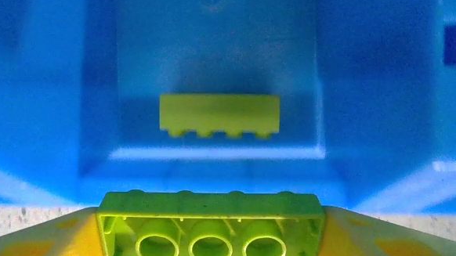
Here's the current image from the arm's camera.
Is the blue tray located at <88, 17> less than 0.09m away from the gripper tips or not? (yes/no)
No
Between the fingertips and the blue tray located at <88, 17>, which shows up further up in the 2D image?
The blue tray located at <88, 17>
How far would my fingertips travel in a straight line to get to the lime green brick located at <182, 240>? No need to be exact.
roughly 1cm
